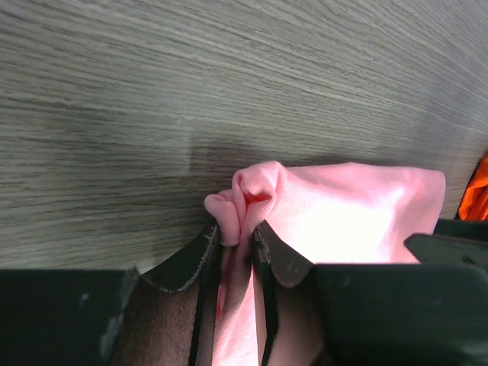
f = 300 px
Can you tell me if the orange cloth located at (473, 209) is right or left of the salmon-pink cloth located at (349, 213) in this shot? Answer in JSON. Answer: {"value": "right"}
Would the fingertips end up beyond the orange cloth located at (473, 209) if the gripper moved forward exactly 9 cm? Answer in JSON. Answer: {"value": false}
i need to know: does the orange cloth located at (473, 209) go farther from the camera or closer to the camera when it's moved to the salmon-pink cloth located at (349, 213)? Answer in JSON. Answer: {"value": "closer"}
